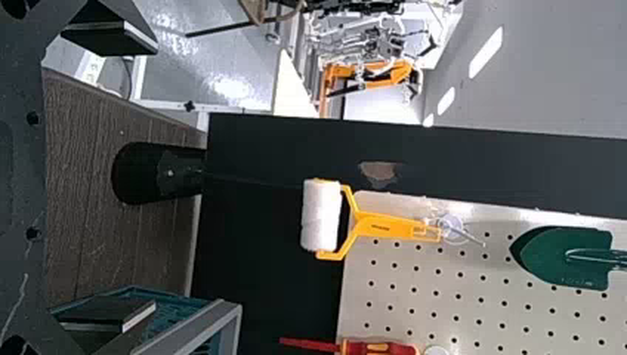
From the camera's viewpoint, the farther of the trowel located at [561, 259] and the surface at [334, 83] is the surface at [334, 83].
The surface at [549, 108] sits 247.2 centimeters from the camera.
The z-distance from the camera to the surface at [333, 298] is 49.7 centimeters.
The pegboard located at [414, 284] lies at a distance from the trowel located at [561, 259] of about 17.3 centimeters.
Going straight from the surface at [358, 309] to the surface at [333, 298] covers 5.9 centimeters.
The distance between the camera and the pegboard located at [414, 284] comes out to 43.8 centimeters.
Seen from the camera, of the surface at [327, 178] and the surface at [98, 280] the further one is the surface at [327, 178].
